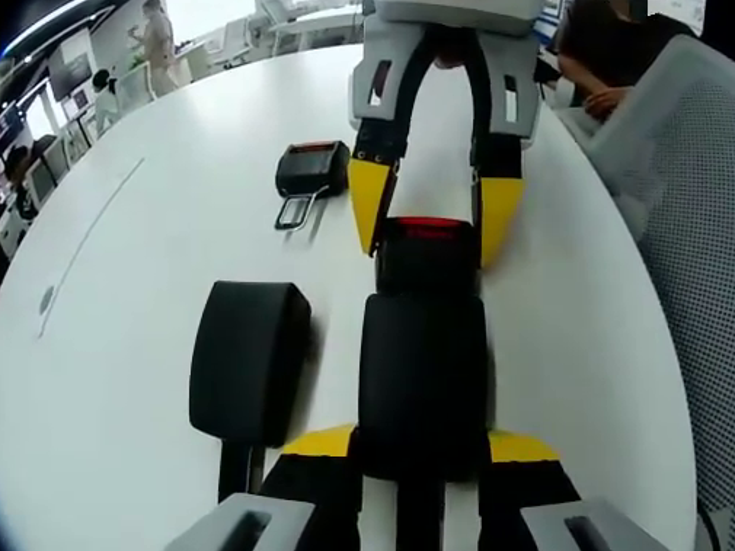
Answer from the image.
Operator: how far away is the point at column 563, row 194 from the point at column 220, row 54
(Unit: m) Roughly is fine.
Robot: roughly 3.66 m
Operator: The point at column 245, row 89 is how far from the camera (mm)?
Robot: roughly 424 mm
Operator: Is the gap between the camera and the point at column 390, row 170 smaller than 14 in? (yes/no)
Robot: yes
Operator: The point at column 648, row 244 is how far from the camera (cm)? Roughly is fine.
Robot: roughly 18 cm
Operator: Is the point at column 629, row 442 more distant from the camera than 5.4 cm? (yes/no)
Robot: yes
